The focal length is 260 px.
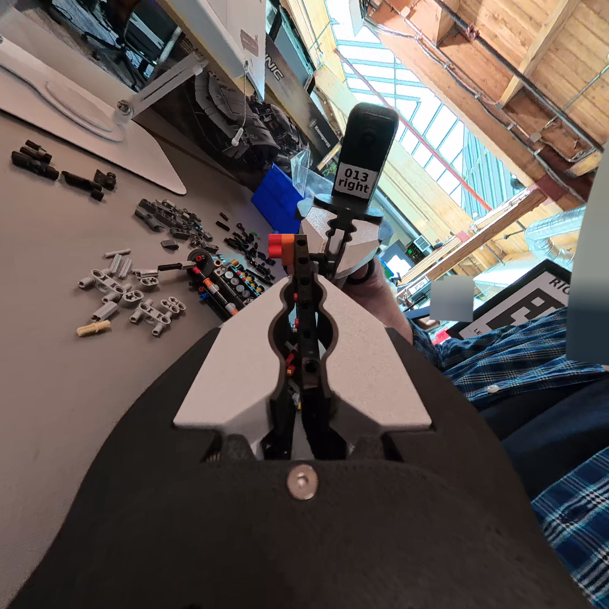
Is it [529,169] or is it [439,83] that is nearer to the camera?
[529,169]

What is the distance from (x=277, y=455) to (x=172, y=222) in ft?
0.847

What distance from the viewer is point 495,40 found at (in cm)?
308.9

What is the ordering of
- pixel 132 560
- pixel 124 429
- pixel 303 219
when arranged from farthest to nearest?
pixel 303 219
pixel 124 429
pixel 132 560

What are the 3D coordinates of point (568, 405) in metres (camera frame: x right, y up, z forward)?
(0.249, -0.095, 0.242)

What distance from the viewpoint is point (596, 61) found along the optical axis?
7.939 ft

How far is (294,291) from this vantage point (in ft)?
0.450

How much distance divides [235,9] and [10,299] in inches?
15.91

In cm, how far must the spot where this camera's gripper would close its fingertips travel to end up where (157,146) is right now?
42.1

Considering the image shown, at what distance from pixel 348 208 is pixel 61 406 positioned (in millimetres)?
241

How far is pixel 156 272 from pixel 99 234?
5.0cm

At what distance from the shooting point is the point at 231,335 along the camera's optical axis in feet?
0.298

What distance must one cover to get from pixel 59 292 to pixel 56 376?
0.181 ft

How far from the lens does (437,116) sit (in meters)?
5.000

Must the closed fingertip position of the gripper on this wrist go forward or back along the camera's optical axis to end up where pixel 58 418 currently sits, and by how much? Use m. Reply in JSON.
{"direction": "back", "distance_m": 0.037}

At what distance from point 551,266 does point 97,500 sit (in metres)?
0.922

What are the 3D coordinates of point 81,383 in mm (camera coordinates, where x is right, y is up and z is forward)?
(-114, -40, 131)

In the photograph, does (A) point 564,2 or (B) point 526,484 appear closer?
(B) point 526,484

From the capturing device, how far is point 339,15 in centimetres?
365.8

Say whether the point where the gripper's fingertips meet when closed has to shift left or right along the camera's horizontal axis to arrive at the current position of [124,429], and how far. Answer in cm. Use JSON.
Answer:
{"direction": "left", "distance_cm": 4.4}

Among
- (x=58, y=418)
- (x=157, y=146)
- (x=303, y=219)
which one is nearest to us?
(x=58, y=418)

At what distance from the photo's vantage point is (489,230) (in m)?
3.610

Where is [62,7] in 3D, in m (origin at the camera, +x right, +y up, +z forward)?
(-2.799, 3.438, 2.957)

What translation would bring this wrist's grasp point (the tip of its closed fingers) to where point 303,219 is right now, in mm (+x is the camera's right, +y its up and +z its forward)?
(-1, 53, 53)

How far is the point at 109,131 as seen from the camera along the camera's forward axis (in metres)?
0.308

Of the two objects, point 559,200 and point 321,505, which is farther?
point 559,200

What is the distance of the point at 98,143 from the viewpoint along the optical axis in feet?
0.921
